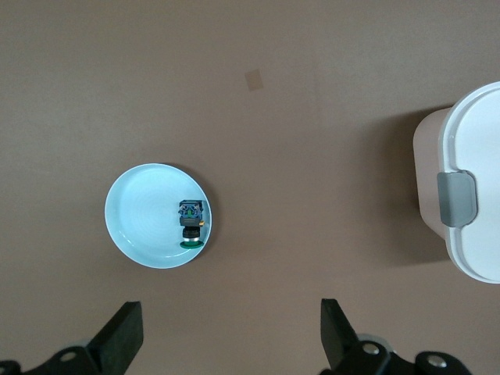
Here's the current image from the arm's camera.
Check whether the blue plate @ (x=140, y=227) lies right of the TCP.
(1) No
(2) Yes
1
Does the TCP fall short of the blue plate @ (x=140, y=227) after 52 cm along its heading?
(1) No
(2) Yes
1
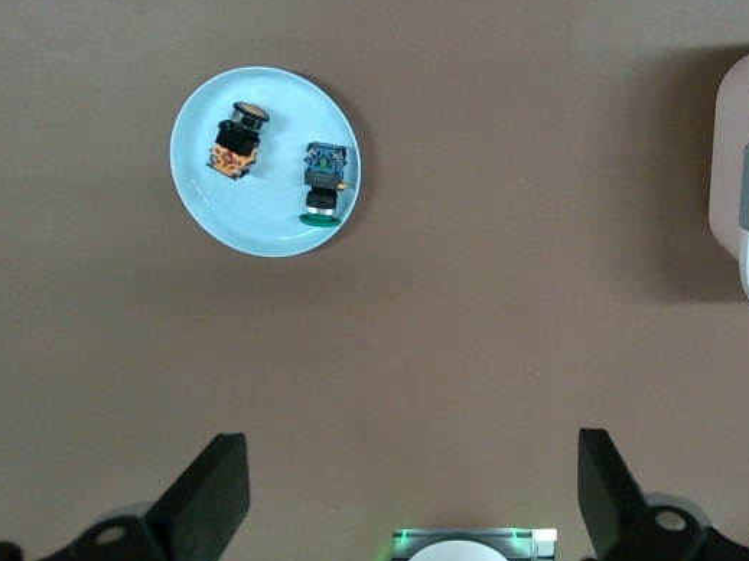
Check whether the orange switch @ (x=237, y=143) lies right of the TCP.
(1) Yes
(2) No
2
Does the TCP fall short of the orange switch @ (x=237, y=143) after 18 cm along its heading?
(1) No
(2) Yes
2
